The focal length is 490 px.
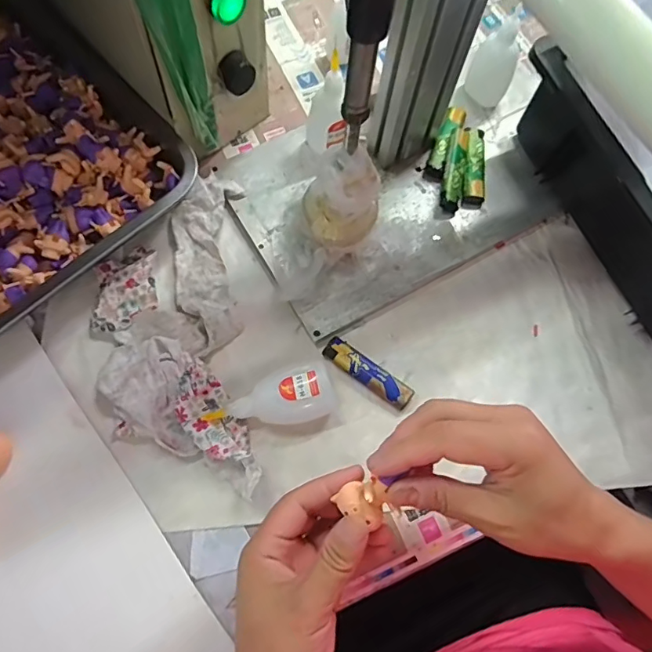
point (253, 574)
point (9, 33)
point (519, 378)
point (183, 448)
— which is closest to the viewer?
point (253, 574)

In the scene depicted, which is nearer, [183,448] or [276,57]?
[183,448]

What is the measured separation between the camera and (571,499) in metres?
0.27

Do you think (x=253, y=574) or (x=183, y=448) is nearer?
(x=253, y=574)

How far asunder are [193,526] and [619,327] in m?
0.39

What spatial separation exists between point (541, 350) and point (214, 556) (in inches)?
12.38

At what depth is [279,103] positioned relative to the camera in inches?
20.12

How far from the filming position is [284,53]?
53.1cm

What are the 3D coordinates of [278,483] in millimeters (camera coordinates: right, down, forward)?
(-37, 122, 377)

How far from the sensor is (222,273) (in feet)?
1.43

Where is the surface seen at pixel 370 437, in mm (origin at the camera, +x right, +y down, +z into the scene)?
(35, 89, 395)

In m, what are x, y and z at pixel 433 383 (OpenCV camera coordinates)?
(0.089, 0.048, 0.413)

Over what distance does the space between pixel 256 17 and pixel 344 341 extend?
27.7cm

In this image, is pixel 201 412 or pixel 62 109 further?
pixel 62 109

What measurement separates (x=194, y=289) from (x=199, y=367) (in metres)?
0.07

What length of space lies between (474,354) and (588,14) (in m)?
0.30

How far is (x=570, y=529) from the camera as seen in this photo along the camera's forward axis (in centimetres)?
26.5

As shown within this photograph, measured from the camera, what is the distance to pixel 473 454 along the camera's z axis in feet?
0.87

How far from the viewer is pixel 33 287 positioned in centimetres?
37.4

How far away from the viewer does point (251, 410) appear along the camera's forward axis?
14.93 inches

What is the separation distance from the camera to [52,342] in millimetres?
400

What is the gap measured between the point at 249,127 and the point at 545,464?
402 mm

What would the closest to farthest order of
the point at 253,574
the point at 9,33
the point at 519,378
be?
the point at 253,574 → the point at 519,378 → the point at 9,33
